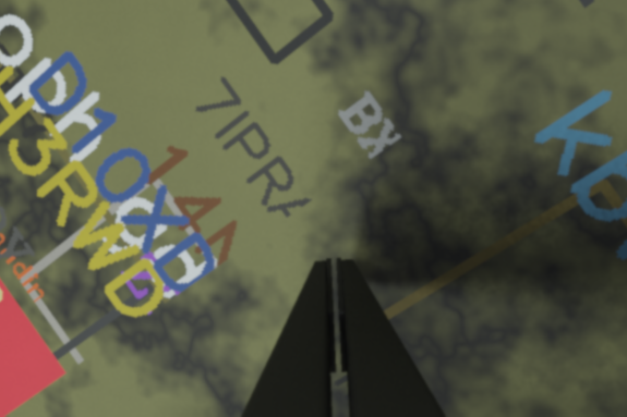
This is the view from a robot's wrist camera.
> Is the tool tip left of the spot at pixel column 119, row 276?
No.
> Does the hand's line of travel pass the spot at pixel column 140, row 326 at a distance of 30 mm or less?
No.
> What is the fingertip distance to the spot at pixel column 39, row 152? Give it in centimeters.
It's 7.5 cm.
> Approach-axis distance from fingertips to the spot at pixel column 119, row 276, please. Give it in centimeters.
Approx. 2.1 cm.
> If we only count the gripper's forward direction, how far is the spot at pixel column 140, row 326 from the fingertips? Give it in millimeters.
16 mm from the fingertips.
